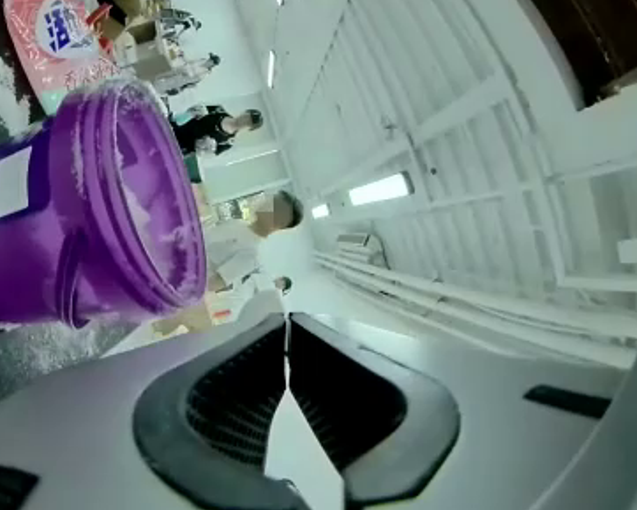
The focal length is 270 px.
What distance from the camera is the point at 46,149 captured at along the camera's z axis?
8.4cm

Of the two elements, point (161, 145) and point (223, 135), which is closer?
point (161, 145)

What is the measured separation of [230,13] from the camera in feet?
11.154

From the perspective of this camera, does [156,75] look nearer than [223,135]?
No

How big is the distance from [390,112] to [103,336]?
2697 mm

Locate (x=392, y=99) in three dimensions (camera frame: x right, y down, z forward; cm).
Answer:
(74.6, -141.9, 220.8)

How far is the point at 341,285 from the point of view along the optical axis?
4626mm

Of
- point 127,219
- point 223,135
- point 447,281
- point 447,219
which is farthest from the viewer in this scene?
point 447,281

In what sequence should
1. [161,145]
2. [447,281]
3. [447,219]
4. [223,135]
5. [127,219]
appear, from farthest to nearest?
[447,281] > [447,219] > [223,135] > [161,145] > [127,219]

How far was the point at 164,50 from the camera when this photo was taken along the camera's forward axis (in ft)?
8.984

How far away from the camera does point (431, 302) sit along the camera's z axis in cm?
220.1

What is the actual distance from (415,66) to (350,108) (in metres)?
1.402

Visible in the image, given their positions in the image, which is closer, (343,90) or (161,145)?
(161,145)

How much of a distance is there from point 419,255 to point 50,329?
297.2 centimetres

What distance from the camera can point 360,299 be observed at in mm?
3814

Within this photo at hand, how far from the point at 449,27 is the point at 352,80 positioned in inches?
62.90

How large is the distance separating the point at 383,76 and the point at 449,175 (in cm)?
113.4

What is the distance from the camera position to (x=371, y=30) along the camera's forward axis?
194.1cm

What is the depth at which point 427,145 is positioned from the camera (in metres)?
2.066

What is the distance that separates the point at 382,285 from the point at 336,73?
270.4 cm

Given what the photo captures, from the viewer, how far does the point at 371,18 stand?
1833 mm

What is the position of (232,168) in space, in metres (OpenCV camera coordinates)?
(-1.692, -1.657, 4.828)

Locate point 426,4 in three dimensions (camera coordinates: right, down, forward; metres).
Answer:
(0.840, -1.670, 1.296)
